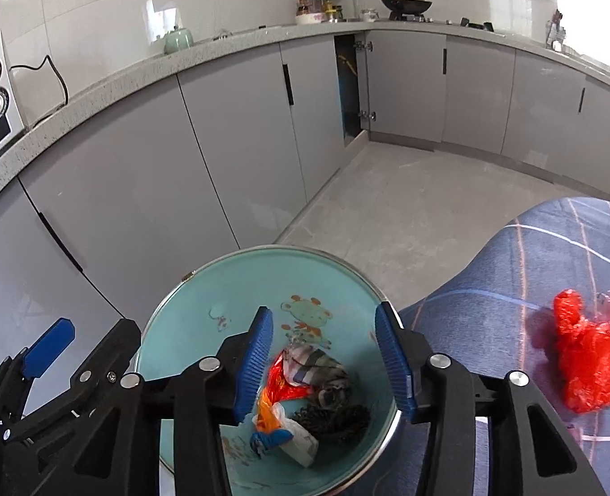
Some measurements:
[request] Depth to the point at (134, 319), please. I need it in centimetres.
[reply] It's 56.9 centimetres away.
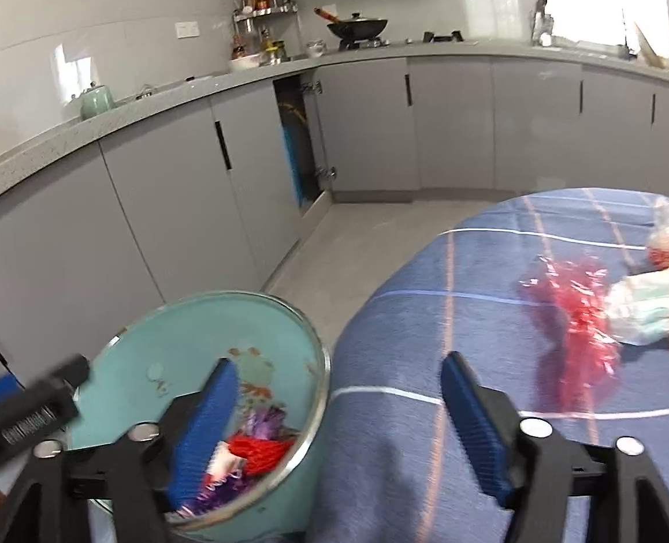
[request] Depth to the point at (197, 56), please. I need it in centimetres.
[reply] It's 149.3 centimetres away.
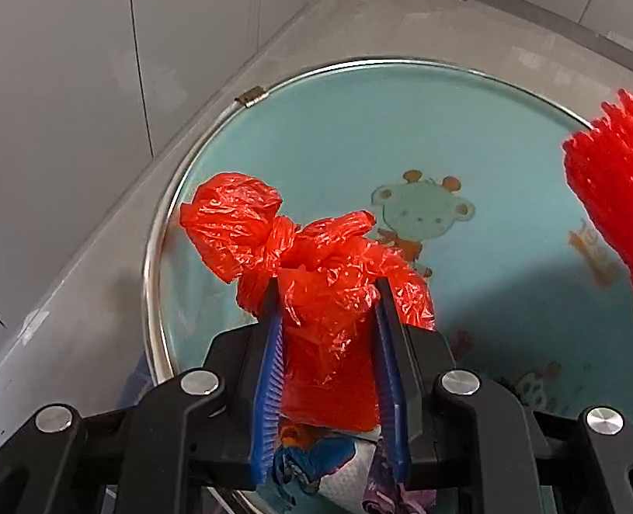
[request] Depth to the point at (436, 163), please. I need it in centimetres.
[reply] It's 26.0 centimetres away.
